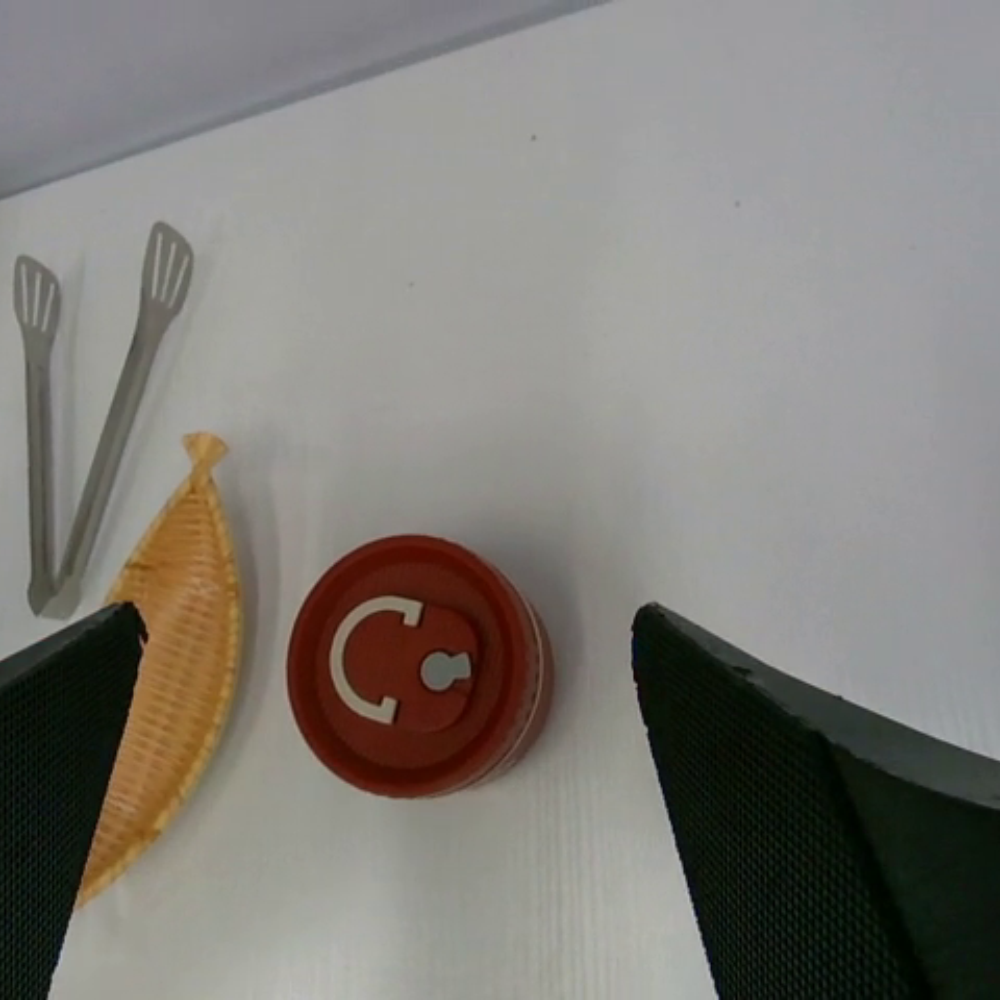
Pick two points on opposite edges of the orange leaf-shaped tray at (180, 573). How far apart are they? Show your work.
True span ≈ 21.6 cm
Opposite edges: (151, 843), (194, 433)
Span in the image = sqrt((194 - 151)^2 + (843 - 433)^2) = 412 px
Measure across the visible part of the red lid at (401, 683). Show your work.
True span ≈ 11.3 cm
Opposite edges: (324, 761), (505, 580)
Span in the image = sqrt((505 - 324)^2 + (761 - 580)^2) = 256 px
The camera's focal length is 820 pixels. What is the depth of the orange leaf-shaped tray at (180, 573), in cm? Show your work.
Distance = focal length * true span / span in the image = 820 * 21.6 / 412 = 43.0 cm
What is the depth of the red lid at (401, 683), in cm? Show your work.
Distance = focal length * true span / span in the image = 820 * 11.3 / 256 = 36.2 cm
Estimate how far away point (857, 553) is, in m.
0.361
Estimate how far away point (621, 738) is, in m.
0.375
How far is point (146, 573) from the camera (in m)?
0.473
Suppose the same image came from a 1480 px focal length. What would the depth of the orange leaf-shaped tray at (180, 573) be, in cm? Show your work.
Distance = focal length * true span / span in the image = 1480 * 21.6 / 412 = 77.6 cm
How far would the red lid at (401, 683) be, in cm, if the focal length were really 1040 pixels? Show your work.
Distance = focal length * true span / span in the image = 1040 * 11.3 / 256 = 45.9 cm
